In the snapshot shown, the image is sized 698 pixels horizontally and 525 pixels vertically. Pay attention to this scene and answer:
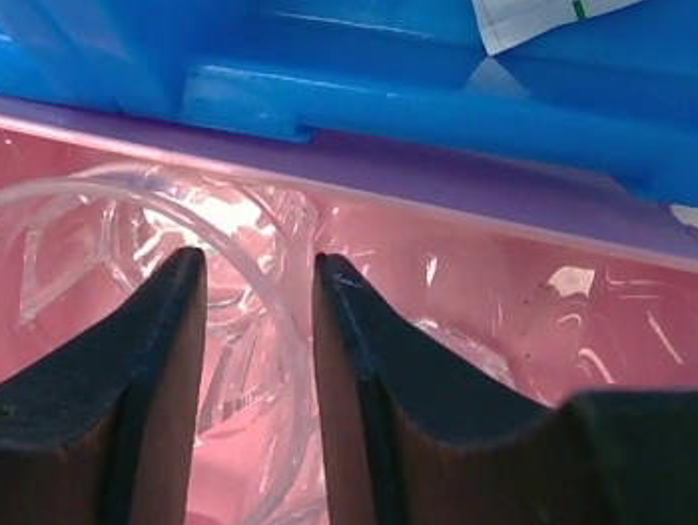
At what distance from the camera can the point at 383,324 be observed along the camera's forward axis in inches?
4.17

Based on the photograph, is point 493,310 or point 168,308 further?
point 493,310

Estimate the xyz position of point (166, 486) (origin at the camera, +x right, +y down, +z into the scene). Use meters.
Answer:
(-0.023, 0.028, 0.099)

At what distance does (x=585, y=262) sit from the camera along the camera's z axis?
0.225 metres

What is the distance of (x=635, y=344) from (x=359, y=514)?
0.479ft

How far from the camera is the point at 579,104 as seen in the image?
165 millimetres

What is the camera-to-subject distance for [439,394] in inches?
3.29

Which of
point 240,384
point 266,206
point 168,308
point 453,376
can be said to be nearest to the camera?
point 453,376

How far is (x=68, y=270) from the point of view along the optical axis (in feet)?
0.721

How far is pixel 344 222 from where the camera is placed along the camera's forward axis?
228 millimetres

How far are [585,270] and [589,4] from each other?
74 millimetres

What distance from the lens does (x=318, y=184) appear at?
0.151m

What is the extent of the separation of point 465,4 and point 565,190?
0.058m

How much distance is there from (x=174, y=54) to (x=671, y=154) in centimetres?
10.2

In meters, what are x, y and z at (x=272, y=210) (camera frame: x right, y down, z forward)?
(-0.022, -0.015, 0.225)

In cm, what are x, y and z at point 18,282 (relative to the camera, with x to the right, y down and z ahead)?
(-8.7, 0.5, 20.2)

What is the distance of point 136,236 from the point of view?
22.7 cm

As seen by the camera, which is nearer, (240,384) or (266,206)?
(266,206)

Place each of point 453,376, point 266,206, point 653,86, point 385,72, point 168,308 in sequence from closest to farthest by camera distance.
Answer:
point 453,376
point 168,308
point 385,72
point 653,86
point 266,206

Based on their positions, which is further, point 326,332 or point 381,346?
point 326,332

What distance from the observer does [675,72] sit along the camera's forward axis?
20.2cm

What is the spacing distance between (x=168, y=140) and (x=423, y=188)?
0.053 meters

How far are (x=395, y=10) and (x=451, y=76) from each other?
4.1cm
